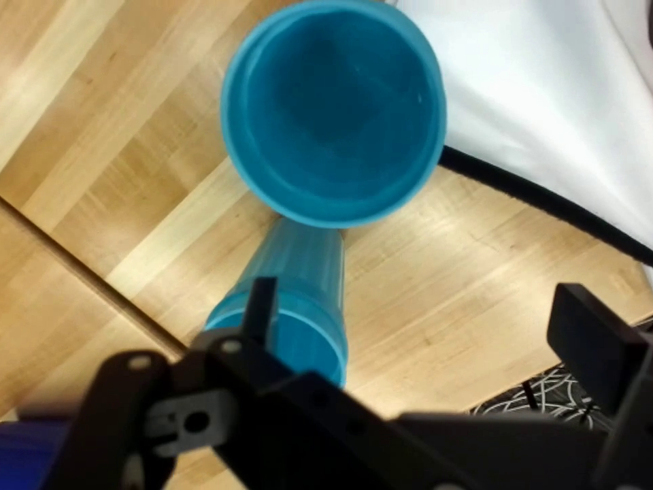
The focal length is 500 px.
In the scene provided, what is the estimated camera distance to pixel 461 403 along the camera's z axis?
0.412 meters

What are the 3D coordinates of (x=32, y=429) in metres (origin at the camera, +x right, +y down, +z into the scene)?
(-0.264, 0.166, 0.448)

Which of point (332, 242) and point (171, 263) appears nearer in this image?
point (332, 242)

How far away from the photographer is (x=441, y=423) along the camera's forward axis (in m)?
0.094

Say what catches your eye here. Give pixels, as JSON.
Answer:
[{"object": "light blue cup", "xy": [332, 111]}]

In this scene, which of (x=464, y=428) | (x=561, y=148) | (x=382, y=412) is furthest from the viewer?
(x=382, y=412)

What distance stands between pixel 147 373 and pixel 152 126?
0.258 m

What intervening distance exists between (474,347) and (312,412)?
32.4cm

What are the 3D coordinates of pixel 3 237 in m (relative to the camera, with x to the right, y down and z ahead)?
(-0.245, -0.005, 0.378)

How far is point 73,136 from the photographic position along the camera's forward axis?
33.3 cm

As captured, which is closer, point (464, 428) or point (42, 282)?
point (464, 428)

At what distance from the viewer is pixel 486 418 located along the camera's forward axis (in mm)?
95

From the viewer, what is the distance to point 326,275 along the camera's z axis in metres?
0.265

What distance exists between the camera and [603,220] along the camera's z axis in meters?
0.317

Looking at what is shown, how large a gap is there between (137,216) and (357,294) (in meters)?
0.169

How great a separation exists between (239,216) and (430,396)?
216mm

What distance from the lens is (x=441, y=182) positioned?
32.2 cm

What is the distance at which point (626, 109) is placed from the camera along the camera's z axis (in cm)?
28.5
